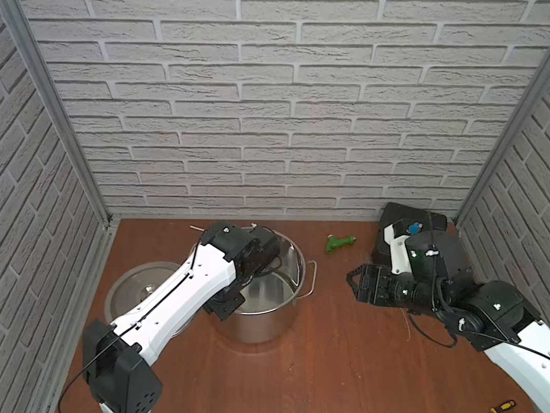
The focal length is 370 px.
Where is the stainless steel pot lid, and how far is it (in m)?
(133, 287), 1.034 m
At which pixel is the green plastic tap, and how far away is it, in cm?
(332, 242), 115.5 cm
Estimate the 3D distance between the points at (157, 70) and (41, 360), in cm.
77.2
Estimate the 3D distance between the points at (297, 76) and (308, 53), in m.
0.055
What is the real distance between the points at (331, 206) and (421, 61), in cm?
48.7
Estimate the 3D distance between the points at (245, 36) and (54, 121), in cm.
53.6
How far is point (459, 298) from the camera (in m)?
0.499
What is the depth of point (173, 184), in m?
1.168
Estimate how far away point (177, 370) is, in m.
0.901
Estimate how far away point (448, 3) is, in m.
0.790
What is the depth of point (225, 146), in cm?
106.4
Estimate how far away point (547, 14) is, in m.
0.805
